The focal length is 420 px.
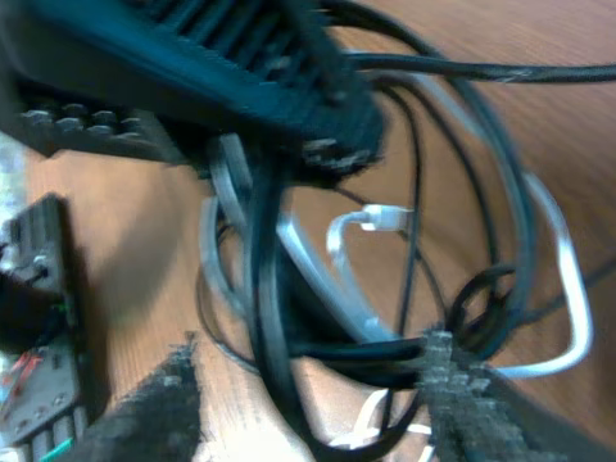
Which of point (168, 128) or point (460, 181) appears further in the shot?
point (460, 181)

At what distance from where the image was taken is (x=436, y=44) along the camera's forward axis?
0.446 metres

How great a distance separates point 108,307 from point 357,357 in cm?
37.2

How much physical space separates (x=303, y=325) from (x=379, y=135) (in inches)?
1.93

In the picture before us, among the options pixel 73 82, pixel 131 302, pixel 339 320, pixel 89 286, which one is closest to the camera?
pixel 73 82

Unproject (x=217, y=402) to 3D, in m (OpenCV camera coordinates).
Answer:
(-0.068, 0.129, 0.311)

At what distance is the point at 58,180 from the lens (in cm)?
55.9

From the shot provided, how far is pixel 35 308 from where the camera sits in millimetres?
356

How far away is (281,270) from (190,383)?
3.3cm

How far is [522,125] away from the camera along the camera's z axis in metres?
0.353

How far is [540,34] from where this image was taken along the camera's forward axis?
403 millimetres

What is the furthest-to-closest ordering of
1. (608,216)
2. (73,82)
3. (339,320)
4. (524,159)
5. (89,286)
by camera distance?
(89,286)
(524,159)
(608,216)
(339,320)
(73,82)

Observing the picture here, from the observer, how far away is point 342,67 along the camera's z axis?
3.87 inches

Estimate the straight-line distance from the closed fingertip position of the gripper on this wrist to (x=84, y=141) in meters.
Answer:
0.076

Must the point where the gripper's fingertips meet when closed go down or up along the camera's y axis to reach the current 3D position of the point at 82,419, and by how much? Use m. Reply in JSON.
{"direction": "down", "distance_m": 0.113}

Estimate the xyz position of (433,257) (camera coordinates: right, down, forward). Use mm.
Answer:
(94, 20, 315)

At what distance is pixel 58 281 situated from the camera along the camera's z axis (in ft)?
1.319

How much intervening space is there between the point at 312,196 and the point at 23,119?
30.5cm

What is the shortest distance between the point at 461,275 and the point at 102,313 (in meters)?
0.328

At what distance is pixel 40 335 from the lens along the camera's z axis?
35.9 cm

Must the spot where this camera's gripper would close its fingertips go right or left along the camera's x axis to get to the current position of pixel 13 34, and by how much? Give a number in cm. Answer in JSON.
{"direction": "left", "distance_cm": 4.4}

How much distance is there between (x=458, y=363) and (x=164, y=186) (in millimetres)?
444

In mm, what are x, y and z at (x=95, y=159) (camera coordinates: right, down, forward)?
(-289, -97, 555)

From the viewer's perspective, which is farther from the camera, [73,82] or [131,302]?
[131,302]

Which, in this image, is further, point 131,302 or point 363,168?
point 131,302

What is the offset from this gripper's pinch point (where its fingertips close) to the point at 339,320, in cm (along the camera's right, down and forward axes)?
(1.0, -1.4, 0.0)

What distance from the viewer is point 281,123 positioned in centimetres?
8.8
